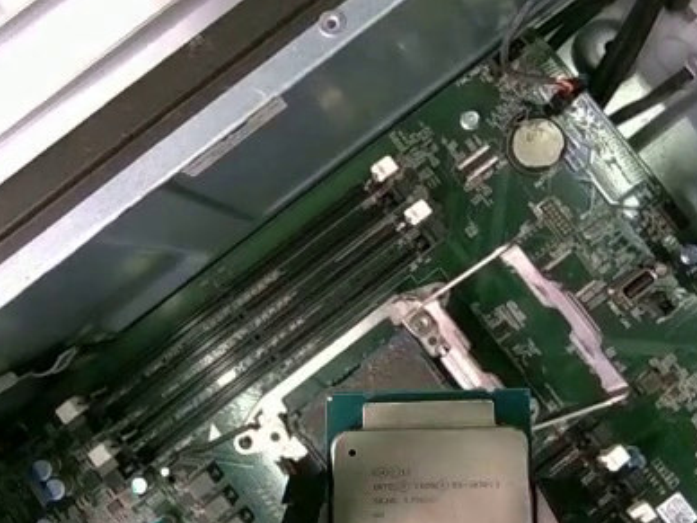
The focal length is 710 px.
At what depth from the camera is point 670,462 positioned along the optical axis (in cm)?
26.9

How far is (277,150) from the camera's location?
0.698 ft

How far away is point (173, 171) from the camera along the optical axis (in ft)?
0.442

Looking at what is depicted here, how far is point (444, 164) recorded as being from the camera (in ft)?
0.913

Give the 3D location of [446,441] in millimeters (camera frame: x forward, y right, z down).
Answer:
(153, 21, 38)

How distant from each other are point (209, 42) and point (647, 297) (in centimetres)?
20.4

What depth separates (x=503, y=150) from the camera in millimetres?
276

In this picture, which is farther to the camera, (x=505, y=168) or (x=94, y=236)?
(x=505, y=168)

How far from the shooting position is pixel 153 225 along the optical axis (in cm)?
20.1

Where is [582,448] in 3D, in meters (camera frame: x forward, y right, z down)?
(0.258, 0.086, 0.068)

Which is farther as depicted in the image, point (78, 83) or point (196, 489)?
point (78, 83)

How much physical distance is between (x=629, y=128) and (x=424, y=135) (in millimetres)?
87

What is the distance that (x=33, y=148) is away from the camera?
1.037 ft

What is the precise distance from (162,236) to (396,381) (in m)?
0.108

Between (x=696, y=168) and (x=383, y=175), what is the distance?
13.3 centimetres

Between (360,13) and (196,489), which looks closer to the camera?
(360,13)

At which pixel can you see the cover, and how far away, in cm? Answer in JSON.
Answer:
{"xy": [573, 320], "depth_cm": 22.0}

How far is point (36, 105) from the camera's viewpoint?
0.317 m
